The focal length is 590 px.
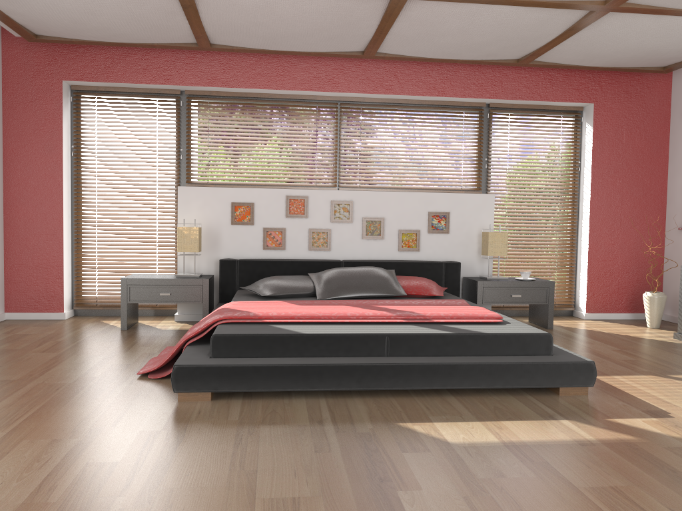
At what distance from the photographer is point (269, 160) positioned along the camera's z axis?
18.3 ft

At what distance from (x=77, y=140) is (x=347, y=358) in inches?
145

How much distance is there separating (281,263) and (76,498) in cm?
338

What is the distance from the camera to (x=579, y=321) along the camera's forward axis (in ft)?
18.6

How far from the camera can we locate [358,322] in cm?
349

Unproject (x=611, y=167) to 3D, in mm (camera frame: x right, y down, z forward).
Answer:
(2630, -859, 5752)

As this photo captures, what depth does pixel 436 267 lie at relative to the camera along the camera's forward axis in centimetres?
532

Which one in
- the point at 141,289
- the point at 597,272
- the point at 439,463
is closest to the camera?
the point at 439,463

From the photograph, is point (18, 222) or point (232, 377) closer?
point (232, 377)

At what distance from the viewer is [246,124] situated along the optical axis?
5581mm

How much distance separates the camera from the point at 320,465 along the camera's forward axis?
2.16 meters

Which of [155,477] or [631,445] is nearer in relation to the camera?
[155,477]

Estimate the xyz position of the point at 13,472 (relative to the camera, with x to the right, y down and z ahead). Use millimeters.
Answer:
(-1139, 757, 2056)

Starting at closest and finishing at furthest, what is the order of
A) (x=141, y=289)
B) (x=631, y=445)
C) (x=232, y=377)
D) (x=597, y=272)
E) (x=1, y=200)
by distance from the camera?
(x=631, y=445) → (x=232, y=377) → (x=141, y=289) → (x=1, y=200) → (x=597, y=272)

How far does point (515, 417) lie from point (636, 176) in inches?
157

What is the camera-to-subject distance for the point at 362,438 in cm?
244

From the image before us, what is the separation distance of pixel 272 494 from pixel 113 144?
433 centimetres

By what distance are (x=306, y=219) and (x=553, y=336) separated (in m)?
2.34

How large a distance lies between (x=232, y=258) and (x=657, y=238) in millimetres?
4140

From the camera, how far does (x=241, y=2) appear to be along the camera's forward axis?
3938mm

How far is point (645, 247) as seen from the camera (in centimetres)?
543

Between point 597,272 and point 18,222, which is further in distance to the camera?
point 597,272

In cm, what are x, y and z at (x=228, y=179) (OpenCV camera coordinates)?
(-105, -71, 552)
